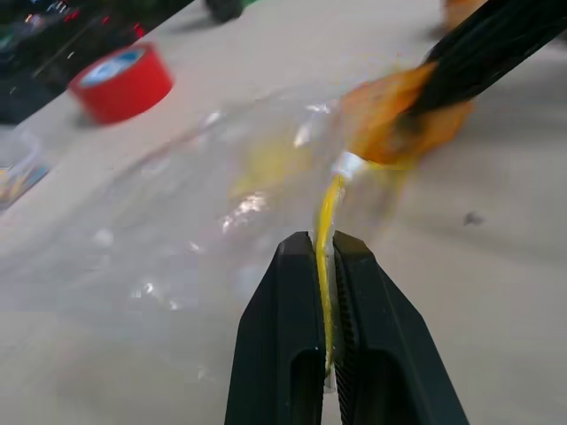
In this image, the depth of the spot at pixel x=405, y=248 is roughly sixteen centimetres.
When the spot at pixel x=229, y=125 and the spot at pixel x=318, y=281 are compared by distance to the camera, the closer is the spot at pixel x=318, y=281.
The spot at pixel x=500, y=66 lies at roughly fourteen centimetres from the camera.
The image puts the spot at pixel x=492, y=78 at a depth of fifteen centimetres.
Depth-wise, of the spot at pixel x=255, y=350 and the spot at pixel x=285, y=158, the nearer is the spot at pixel x=255, y=350.
In the real scene, the spot at pixel x=229, y=125 and the spot at pixel x=318, y=281 are separated by twenty-three centimetres, point to point.
